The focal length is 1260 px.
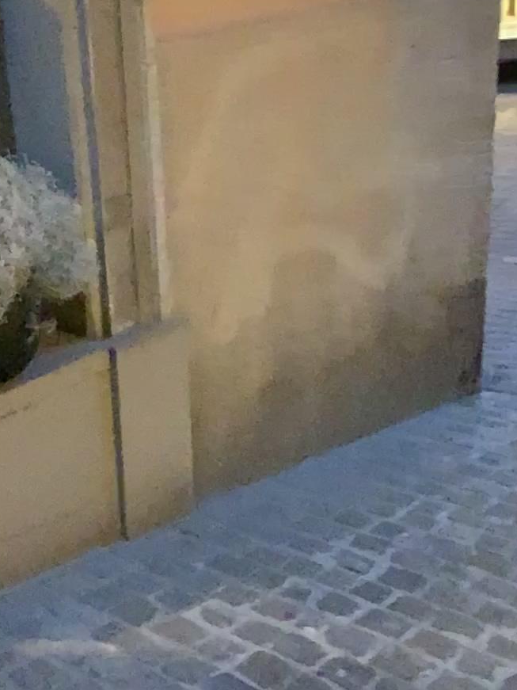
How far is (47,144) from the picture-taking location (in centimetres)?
280

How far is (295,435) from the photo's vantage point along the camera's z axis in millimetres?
3549

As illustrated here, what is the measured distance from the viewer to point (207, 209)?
120 inches

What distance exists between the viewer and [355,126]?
345cm

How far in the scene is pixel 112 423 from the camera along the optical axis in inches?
115

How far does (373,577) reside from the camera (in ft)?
9.70

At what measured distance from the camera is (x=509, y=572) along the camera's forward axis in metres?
3.03

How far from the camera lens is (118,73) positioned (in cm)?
271

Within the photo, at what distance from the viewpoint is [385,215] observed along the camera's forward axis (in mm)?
3660

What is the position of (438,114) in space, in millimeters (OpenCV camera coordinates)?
(536, -684, 3765)

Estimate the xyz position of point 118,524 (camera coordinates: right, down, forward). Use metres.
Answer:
(-0.34, 0.43, 3.00)
